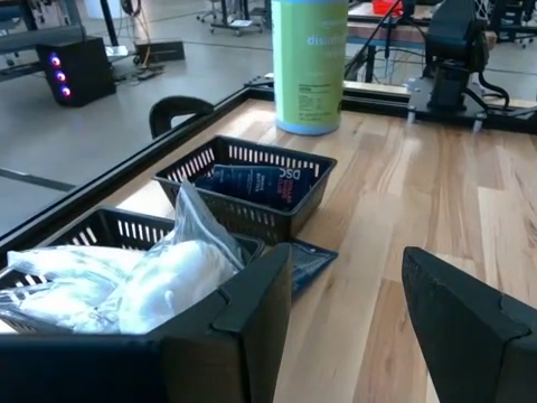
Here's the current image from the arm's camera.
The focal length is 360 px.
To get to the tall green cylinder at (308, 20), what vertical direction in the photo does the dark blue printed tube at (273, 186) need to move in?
Up
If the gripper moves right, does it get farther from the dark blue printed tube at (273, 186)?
Yes
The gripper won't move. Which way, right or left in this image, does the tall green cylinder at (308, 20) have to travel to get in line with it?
Right
